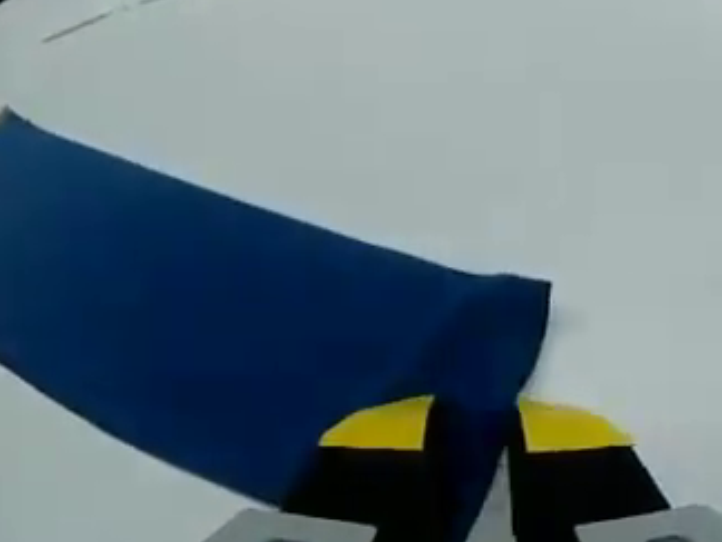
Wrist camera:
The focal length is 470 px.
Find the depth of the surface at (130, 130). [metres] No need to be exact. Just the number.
0.25
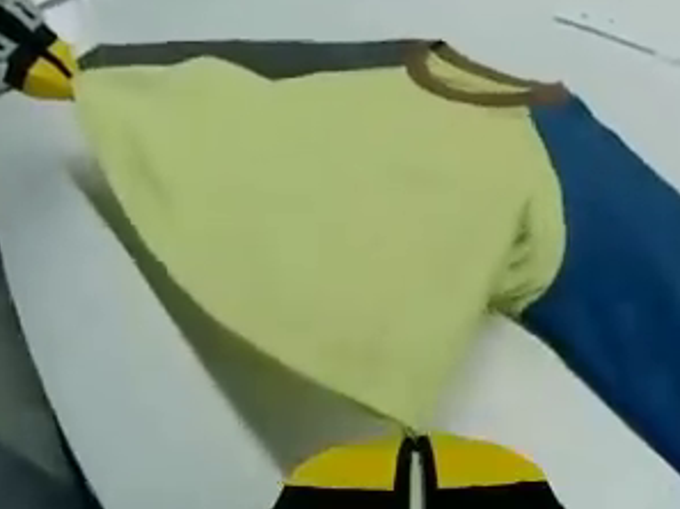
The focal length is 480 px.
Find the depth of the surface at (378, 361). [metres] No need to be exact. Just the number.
0.20
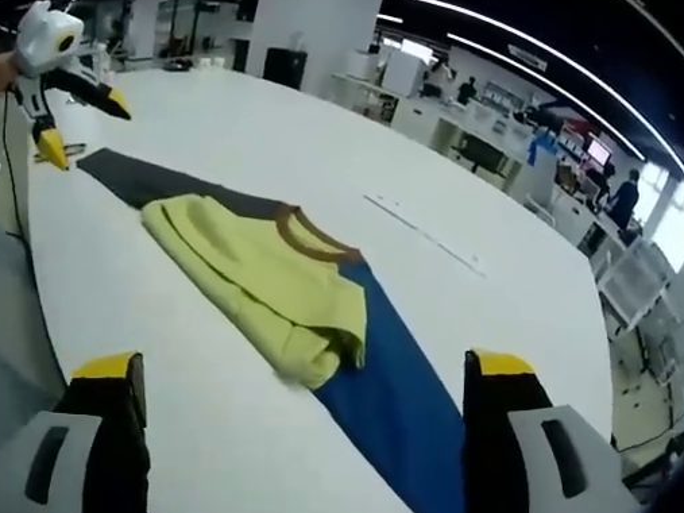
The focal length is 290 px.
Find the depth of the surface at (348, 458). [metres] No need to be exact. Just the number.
0.21
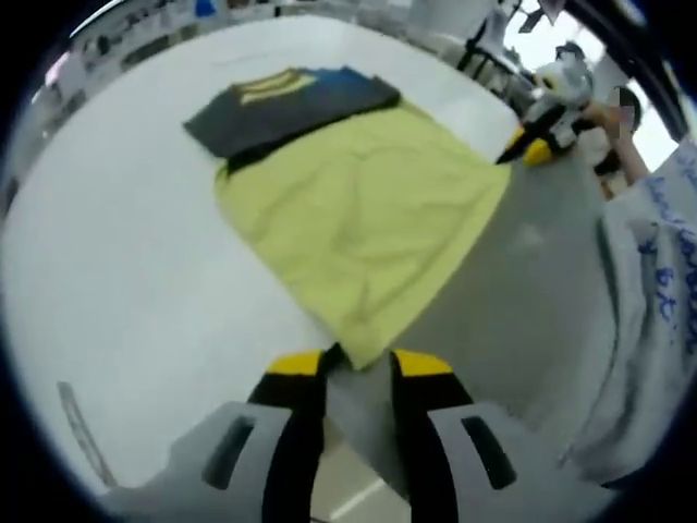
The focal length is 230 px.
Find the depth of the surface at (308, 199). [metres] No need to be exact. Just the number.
0.21
